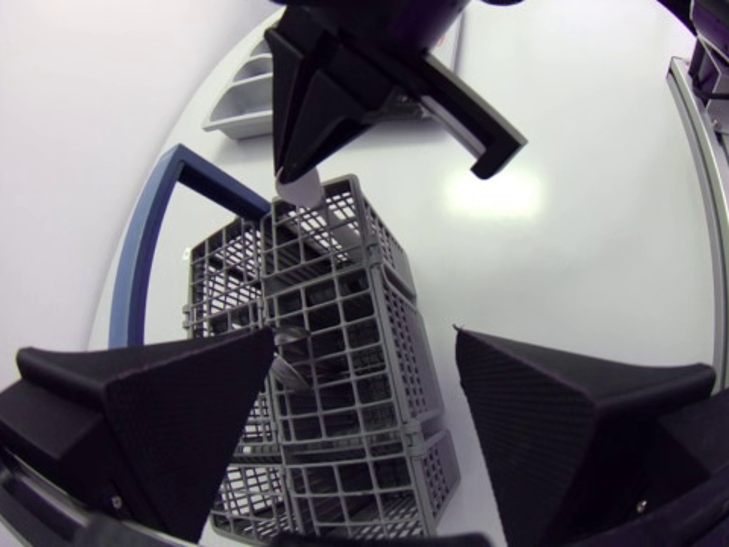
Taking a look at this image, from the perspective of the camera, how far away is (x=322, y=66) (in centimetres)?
13.0

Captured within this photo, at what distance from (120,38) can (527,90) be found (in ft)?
2.467

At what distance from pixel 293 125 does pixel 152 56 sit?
0.692m

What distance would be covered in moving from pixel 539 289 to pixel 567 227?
62 millimetres

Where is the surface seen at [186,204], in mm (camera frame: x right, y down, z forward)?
(-284, -104, 486)

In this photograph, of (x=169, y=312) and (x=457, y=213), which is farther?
(x=169, y=312)

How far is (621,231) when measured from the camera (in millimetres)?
237

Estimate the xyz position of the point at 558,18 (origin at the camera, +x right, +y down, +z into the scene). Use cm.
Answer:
(27.6, -36.0, 33.3)

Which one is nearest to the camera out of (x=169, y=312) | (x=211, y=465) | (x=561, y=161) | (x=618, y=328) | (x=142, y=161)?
(x=211, y=465)

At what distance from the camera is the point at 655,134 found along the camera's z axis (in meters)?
0.240

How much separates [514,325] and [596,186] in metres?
0.153

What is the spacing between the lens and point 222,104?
0.458 m

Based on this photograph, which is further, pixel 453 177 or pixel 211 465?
pixel 453 177

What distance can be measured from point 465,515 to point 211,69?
3.137 ft

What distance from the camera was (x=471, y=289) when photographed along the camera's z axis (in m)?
0.278

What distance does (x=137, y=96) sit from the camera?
53.4 centimetres

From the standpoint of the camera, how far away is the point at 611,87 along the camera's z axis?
0.274 meters

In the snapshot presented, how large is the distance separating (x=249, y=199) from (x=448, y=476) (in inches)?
8.77

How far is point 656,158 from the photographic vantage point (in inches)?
9.24

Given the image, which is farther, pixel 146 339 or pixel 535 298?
pixel 146 339

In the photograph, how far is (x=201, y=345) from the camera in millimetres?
72

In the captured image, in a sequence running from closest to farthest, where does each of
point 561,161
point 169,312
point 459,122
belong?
point 459,122 < point 561,161 < point 169,312

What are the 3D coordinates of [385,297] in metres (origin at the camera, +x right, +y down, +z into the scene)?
(0.011, 0.013, 0.184)
